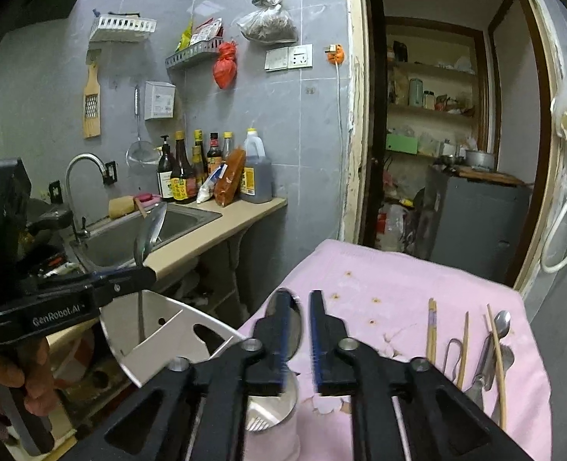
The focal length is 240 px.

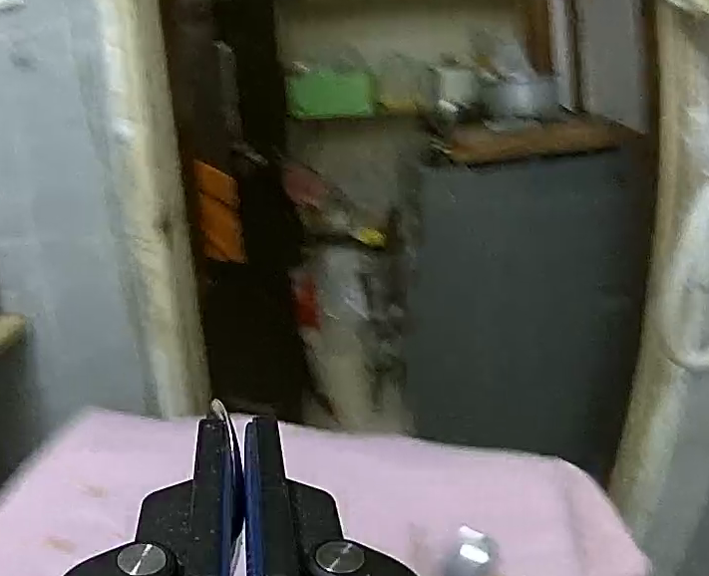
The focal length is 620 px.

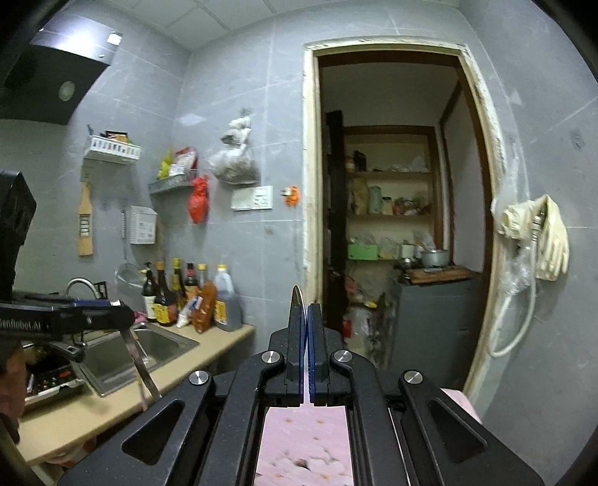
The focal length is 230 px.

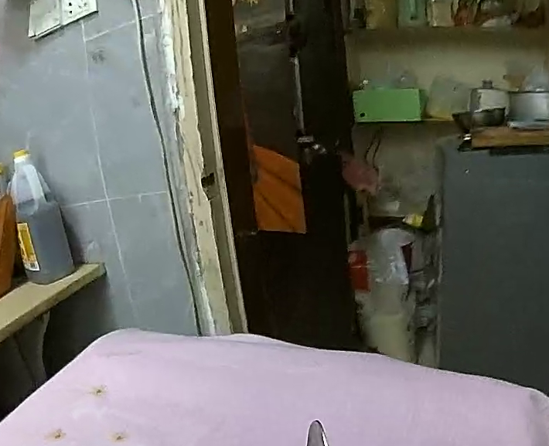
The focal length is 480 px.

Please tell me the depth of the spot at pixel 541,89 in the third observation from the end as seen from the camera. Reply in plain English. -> About 128 cm.
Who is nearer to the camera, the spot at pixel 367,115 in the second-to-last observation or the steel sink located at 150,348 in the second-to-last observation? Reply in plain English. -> The nearer one is the steel sink located at 150,348 in the second-to-last observation.
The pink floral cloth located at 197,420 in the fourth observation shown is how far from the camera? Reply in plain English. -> It's 36 cm away.
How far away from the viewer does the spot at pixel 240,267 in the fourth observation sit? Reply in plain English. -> Estimated at 84 cm.
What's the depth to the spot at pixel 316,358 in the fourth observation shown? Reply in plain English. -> About 42 cm from the camera.
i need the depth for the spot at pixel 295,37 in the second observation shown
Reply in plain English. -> That's 192 cm.
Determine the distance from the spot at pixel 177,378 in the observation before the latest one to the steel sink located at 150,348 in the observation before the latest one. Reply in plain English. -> approx 36 cm
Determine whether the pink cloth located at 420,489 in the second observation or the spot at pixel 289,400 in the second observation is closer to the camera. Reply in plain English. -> The pink cloth located at 420,489 in the second observation, it seems.
